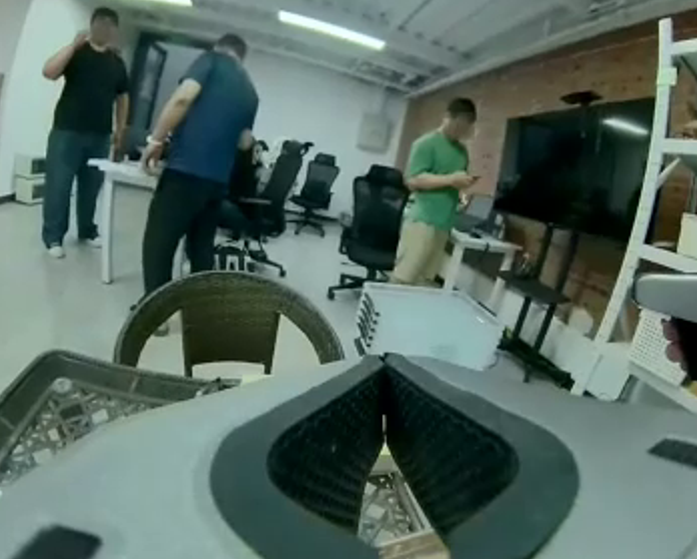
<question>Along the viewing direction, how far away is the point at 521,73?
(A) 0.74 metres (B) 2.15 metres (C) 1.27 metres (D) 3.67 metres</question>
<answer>B</answer>
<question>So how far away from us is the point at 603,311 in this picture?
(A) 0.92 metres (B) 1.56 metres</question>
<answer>B</answer>
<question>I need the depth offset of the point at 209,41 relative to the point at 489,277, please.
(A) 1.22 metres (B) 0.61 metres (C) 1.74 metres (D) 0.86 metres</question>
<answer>A</answer>
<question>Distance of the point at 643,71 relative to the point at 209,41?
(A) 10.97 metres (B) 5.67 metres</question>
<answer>B</answer>
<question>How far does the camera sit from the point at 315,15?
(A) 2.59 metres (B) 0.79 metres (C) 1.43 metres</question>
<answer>A</answer>
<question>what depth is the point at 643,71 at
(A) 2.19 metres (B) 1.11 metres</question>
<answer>B</answer>
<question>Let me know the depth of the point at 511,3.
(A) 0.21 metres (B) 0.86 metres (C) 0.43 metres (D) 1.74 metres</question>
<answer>D</answer>
